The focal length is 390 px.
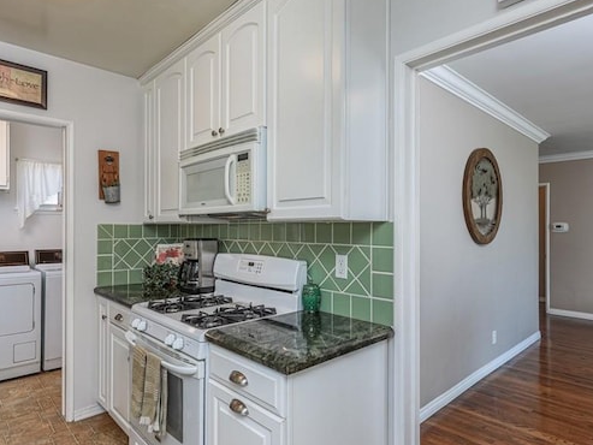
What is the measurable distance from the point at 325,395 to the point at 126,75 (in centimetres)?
256

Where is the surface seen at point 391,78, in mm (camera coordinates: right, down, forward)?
(406, -623, 1729)

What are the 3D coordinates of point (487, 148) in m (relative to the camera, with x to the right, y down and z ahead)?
(1.65, -0.64, 3.53)

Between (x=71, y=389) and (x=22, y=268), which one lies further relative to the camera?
(x=22, y=268)

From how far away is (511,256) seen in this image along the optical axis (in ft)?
13.0

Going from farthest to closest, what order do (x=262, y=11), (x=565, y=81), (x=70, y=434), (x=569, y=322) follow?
(x=569, y=322) → (x=565, y=81) → (x=70, y=434) → (x=262, y=11)

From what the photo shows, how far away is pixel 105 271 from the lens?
269cm

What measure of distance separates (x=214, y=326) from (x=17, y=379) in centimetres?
271

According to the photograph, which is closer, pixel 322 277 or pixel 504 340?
pixel 322 277

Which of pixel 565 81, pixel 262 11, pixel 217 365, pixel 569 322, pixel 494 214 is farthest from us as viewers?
pixel 569 322

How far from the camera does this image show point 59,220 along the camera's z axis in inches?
157

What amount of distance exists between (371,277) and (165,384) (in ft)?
3.47

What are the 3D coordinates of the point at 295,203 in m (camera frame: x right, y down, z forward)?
(-0.01, -0.08, 1.68)

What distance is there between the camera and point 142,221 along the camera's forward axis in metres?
2.88

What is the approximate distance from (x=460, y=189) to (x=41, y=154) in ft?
13.1

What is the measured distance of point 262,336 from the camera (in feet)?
5.04

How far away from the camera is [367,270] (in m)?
1.84

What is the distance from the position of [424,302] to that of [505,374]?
1.57 metres

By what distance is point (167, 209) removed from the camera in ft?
8.29

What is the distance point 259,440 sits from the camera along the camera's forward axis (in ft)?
4.51

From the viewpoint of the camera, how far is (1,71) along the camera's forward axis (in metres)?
2.23

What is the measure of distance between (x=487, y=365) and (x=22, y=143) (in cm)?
486

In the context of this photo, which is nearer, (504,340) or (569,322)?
(504,340)
